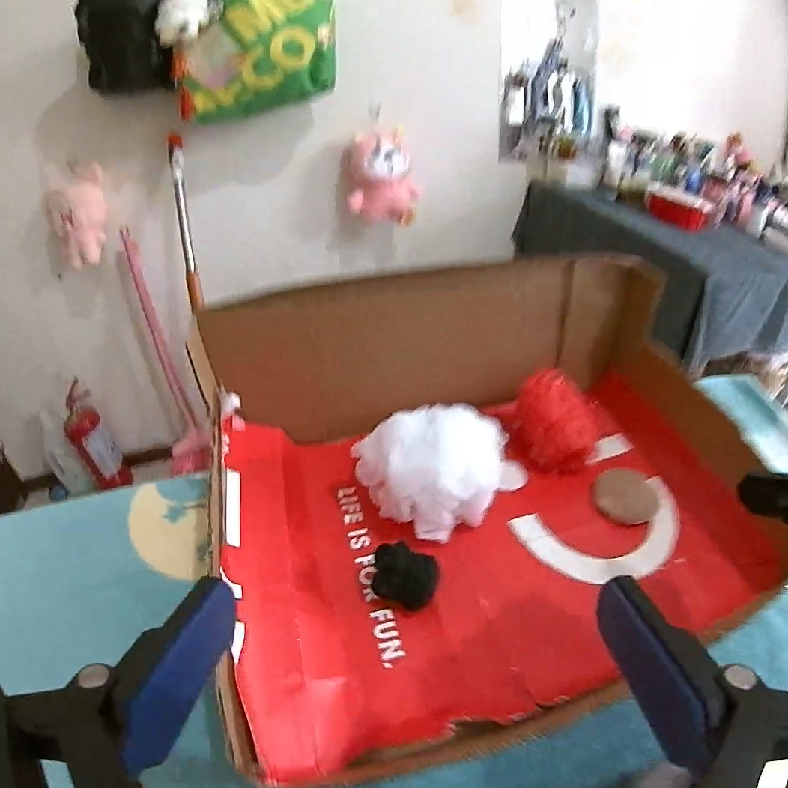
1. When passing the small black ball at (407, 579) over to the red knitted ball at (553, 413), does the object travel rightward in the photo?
yes
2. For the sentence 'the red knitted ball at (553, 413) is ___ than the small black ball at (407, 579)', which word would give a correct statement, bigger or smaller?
bigger
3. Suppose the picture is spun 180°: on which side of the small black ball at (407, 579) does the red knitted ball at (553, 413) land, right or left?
left
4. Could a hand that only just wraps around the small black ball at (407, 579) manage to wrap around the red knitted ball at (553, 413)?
no
